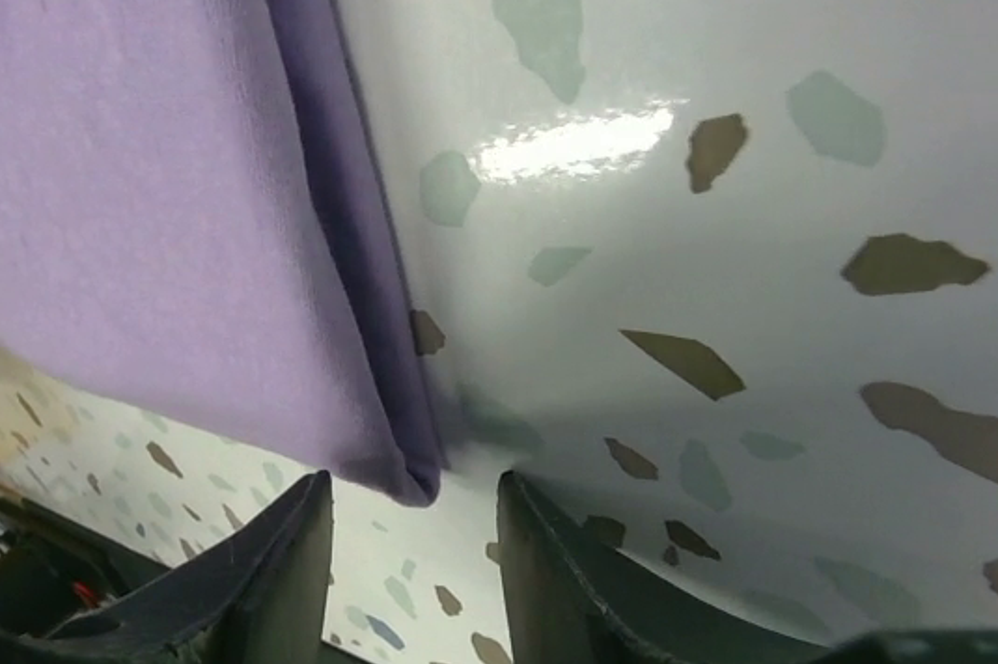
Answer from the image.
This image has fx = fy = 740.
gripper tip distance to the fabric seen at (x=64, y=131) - 10.0 centimetres
